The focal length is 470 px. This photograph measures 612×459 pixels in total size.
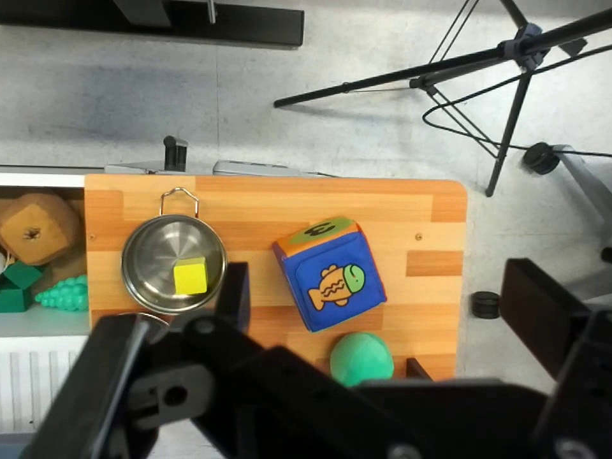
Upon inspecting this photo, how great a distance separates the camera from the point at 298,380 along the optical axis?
0.290 feet

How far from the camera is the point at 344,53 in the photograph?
1051mm

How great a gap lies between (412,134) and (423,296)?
677mm

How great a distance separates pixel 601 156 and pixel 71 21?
4.091 ft

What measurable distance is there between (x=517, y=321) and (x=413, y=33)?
3.456ft

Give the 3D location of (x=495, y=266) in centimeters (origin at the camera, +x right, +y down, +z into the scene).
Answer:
(48.7, 9.4, 120.7)

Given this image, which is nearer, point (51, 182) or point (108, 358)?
point (108, 358)

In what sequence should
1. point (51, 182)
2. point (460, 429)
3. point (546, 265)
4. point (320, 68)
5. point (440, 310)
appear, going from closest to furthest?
point (460, 429) → point (51, 182) → point (440, 310) → point (320, 68) → point (546, 265)

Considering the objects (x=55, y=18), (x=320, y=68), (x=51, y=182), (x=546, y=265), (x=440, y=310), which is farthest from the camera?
(x=546, y=265)

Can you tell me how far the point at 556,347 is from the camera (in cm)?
12.5

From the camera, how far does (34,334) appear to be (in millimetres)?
465

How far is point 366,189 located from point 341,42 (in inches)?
26.26

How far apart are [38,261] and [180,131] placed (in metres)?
0.584

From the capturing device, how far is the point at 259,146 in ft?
3.465

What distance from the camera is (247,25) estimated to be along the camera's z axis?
96.4 cm

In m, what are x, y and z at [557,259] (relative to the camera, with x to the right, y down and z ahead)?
(0.656, 0.079, 1.229)

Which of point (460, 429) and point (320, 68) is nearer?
point (460, 429)

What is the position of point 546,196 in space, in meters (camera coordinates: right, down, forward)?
(0.613, -0.084, 1.199)

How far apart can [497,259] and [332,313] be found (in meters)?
0.892

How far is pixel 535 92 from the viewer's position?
3.818 feet

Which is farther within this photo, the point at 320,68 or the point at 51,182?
the point at 320,68

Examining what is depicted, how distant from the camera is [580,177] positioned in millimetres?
1118

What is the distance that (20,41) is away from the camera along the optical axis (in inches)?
37.00
